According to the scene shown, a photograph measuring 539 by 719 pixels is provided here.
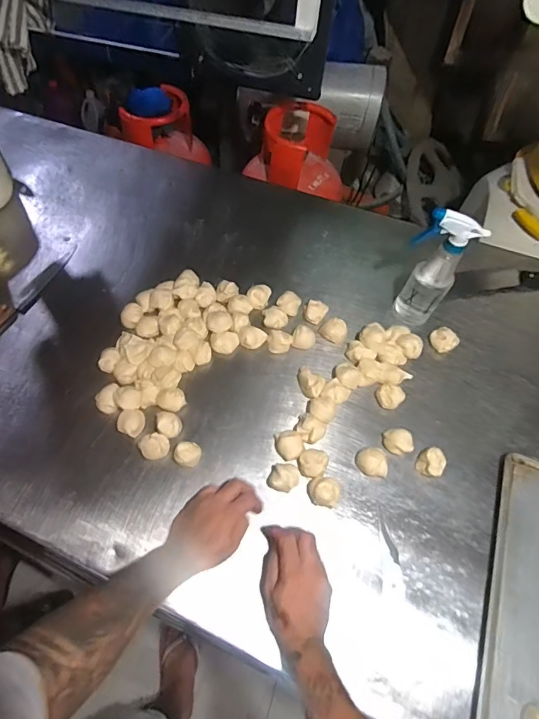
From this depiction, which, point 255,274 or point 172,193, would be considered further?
point 172,193

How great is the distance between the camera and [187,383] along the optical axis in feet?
2.505

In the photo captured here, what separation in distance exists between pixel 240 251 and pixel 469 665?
756mm

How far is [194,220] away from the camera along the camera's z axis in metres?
0.942

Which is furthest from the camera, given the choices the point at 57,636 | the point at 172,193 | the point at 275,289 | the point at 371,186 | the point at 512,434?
the point at 371,186

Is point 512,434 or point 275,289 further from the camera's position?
point 275,289

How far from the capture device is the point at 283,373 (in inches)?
31.36

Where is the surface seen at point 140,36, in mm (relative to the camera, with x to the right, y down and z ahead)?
(-494, -1239, 1570)

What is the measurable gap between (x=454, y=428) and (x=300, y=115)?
3.451ft

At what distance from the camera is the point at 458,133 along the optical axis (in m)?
1.834

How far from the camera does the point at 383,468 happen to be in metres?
0.703

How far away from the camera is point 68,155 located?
1.004m

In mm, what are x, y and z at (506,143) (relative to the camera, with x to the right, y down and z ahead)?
(823, -762, 1580)

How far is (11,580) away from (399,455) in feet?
4.080

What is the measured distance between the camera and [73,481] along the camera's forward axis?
0.666 metres

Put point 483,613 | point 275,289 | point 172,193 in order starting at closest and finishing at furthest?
point 483,613, point 275,289, point 172,193

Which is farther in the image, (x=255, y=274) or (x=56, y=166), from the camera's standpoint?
(x=56, y=166)

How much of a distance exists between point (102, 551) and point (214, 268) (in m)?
0.541

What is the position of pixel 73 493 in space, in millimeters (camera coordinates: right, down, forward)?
(-303, 207, 658)

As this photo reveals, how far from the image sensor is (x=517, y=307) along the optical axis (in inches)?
35.71

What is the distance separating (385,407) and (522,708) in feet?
1.305

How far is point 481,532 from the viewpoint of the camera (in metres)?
0.690

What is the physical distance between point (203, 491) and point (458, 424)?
0.436 meters
